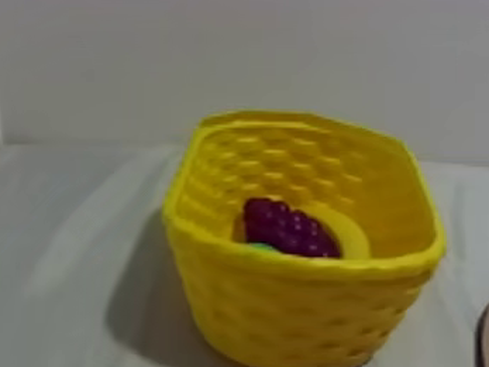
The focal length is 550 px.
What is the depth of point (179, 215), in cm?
35.9
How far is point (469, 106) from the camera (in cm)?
59.8
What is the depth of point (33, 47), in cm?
64.3
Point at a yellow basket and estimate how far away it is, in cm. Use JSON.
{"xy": [298, 314], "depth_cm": 31.4}
